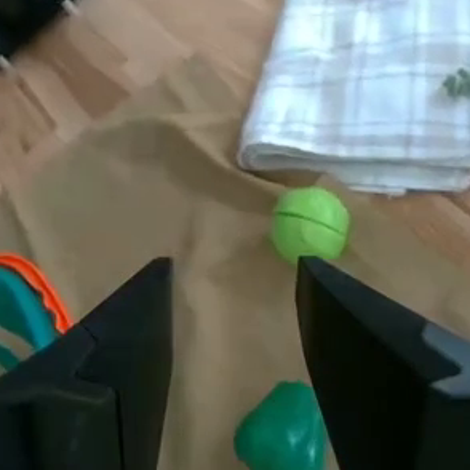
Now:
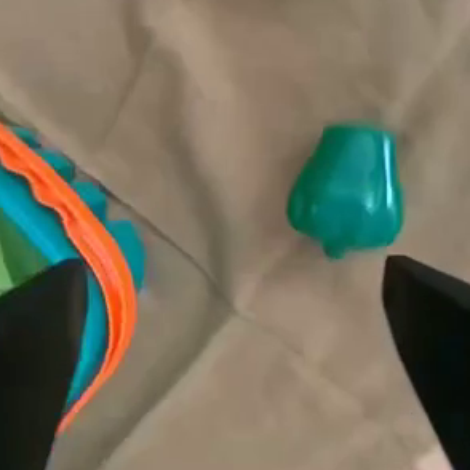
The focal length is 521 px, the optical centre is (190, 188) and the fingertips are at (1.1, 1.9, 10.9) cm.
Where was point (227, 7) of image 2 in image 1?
[237, 291]
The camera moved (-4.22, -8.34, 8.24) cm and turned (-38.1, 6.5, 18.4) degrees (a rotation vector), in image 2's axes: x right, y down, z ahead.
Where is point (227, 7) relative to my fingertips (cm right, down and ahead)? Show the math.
Same point in image 1: (237, 291)
Lens distortion: small
Corrected for the turn = (237, 291) rotated by (38.1, -6.5, -18.4) degrees = (150, -83)
Shift in y = -83 - 7 = -90 px
Pixels from centre = -83 - 188 = -271 px
Depth = (focal length * move down - pixels from centre * move ahead) / shift = (521 * (-8.34) - (-271) * 8.24) / (-90) = (-4345.14 - (-2233.04)) / (-90) = -2112.1 / (-90) = 23.5 cm
Right of the camera = (x - centre x) * depth / focal length = (227 - 190) * 23.5 / 521 = 1.7 cm
Down from the camera = (y - centre y) * depth / focal length = (7 - 188) * 23.5 / 521 = -8.2 cm
Offset = (right, down, depth) - fingertips = (1.7, -8.2, 23.5) - (1.1, 1.9, 10.9) = (0.6, -10.1, 12.6) cm
Between the fingers? no
